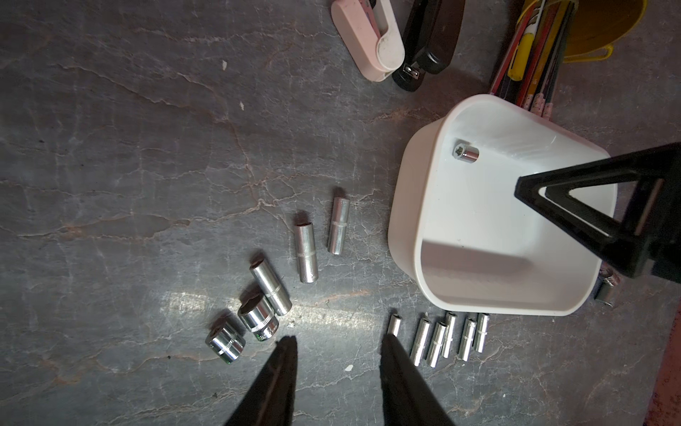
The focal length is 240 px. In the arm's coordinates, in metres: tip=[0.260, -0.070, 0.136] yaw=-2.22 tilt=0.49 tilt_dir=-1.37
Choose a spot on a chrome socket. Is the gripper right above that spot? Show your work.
Chrome socket: pixel (270, 284)
Going straight down, the gripper lands at: (290, 255)
Error right in the picture ≈ -0.019 m
Error up in the picture ≈ -0.018 m
Picture right, in the arm's axes = (cos(yaw), sin(yaw)) = (cos(-2.22), sin(-2.22)) = (-0.605, -0.797)
Picture up, in the arm's axes = (-sin(yaw), cos(yaw)) = (0.797, -0.605)
Move = error right × picture right + error up × picture up = -0.019 × (-0.605, -0.797) + (-0.018) × (0.797, -0.605) = (-0.003, 0.026) m
Target = tip + move = (0.260, -0.070) + (-0.003, 0.026) = (0.257, -0.044) m
Length of the move = √((-0.003)² + 0.026²) = 0.026 m
Lined up (within 0.02 m)? 0.026 ≥ 0.02, so no
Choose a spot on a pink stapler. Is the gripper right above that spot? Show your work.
Pink stapler: pixel (367, 28)
Going straight down, the gripper lands at: (290, 255)
Error right in the picture ≈ 0.063 m
Error up in the picture ≈ 0.176 m
Picture right, in the arm's axes = (cos(yaw), sin(yaw)) = (cos(-2.22), sin(-2.22)) = (-0.605, -0.797)
Picture up, in the arm's axes = (-sin(yaw), cos(yaw)) = (0.797, -0.605)
Move = error right × picture right + error up × picture up = 0.063 × (-0.605, -0.797) + 0.176 × (0.797, -0.605) = (0.102, -0.157) m
Target = tip + move = (0.260, -0.070) + (0.102, -0.157) = (0.362, -0.227) m
Length of the move = √(0.102² + (-0.157)²) = 0.187 m
Lined up (within 0.02 m)? 0.187 ≥ 0.02, so no
